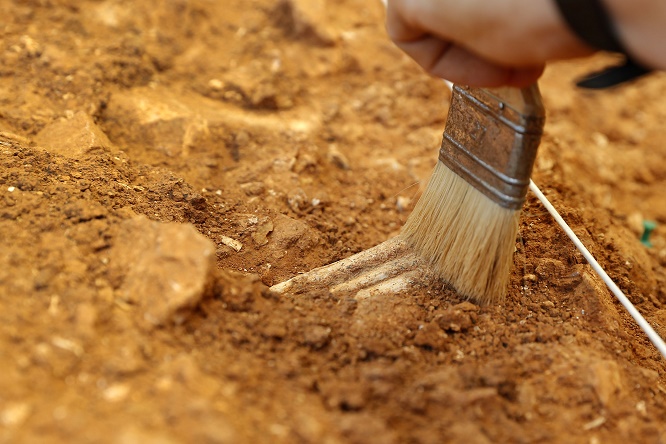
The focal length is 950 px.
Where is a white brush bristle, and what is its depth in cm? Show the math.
Pixel: (464, 236)
Endpoints: (430, 178), (503, 299)
Span in pixels = √((503 − 430)² + (299 − 178)²) = 141 px
Actual span ≈ 6.6 cm
Depth = focal length × actual span / span in pixels = 950 × 6.6 / 141 = 44.5 cm
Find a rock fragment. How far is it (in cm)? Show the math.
Pixel: (163, 268)
Endpoints: (137, 217), (187, 314)
Span in pixels = √((187 − 137)² + (314 − 217)²) = 109 px
Actual span ≈ 4.5 cm
Depth = focal length × actual span / span in pixels = 950 × 4.5 / 109 = 39.2 cm
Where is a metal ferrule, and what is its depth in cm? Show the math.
Pixel: (494, 140)
Endpoints: (490, 89), (499, 204)
Span in pixels = √((499 − 490)² + (204 − 89)²) = 115 px
Actual span ≈ 5.1 cm
Depth = focal length × actual span / span in pixels = 950 × 5.1 / 115 = 42.1 cm
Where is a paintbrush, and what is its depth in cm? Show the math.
Pixel: (479, 190)
Endpoints: (455, 288), (503, 88)
Span in pixels = √((503 − 455)² + (288 − 88)²) = 206 px
Actual span ≈ 9.4 cm
Depth = focal length × actual span / span in pixels = 950 × 9.4 / 206 = 43.3 cm
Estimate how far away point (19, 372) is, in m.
0.35
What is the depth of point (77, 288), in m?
0.38
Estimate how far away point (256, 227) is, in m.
0.49
